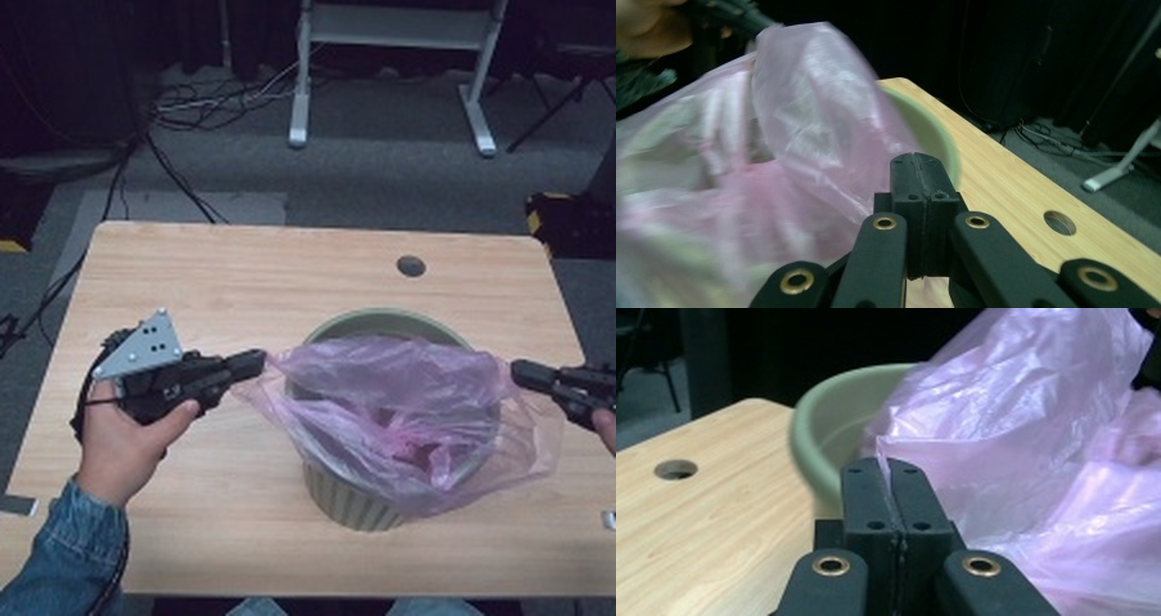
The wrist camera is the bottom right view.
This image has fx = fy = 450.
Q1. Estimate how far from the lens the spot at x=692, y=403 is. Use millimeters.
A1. 1594 millimeters

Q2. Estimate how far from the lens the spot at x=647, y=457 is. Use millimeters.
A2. 522 millimeters

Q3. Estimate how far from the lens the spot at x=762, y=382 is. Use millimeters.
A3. 1597 millimeters

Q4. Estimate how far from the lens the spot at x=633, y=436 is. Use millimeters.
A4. 1815 millimeters

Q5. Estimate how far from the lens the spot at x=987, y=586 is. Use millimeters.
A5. 71 millimeters

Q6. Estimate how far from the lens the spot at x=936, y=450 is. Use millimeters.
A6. 133 millimeters

